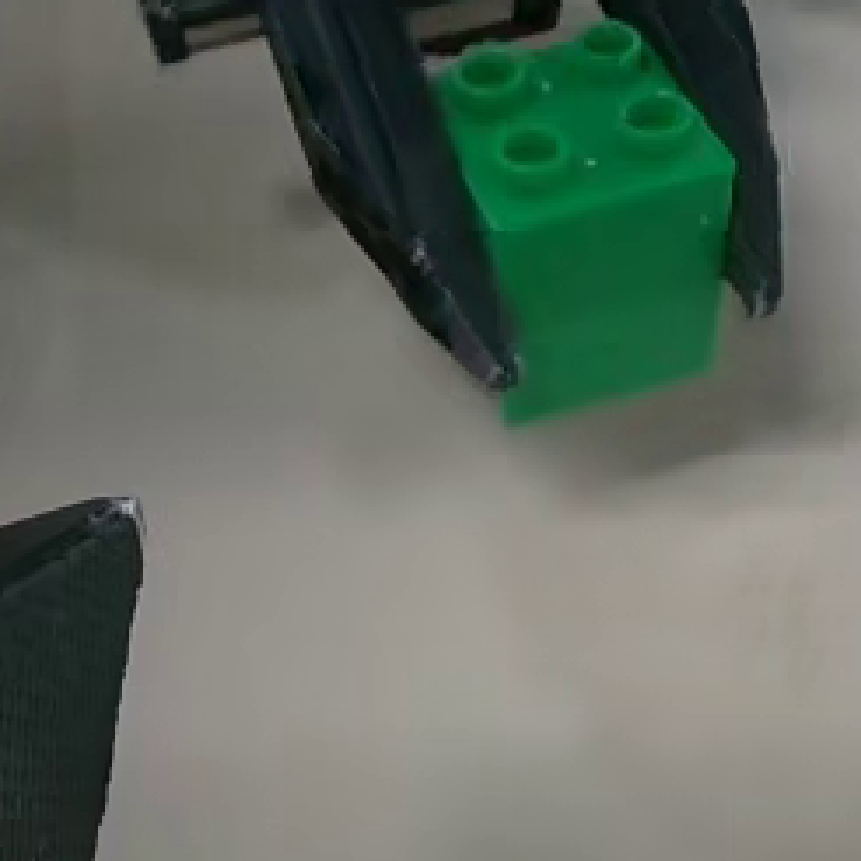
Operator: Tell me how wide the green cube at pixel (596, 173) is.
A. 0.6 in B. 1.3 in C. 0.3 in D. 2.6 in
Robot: B. 1.3 in
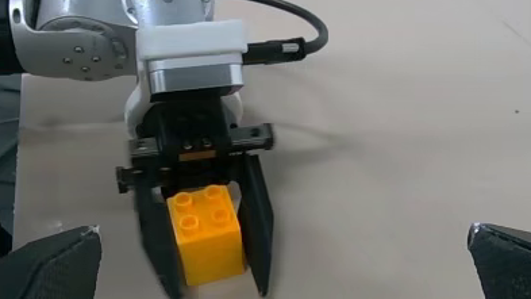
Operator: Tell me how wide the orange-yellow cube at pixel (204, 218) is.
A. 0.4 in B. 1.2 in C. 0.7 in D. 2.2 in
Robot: B. 1.2 in
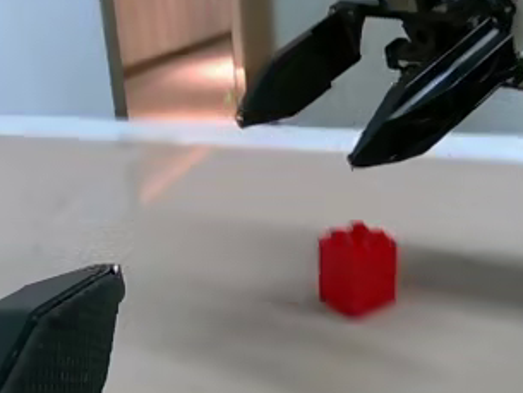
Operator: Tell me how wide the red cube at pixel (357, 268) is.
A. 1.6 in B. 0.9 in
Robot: A. 1.6 in
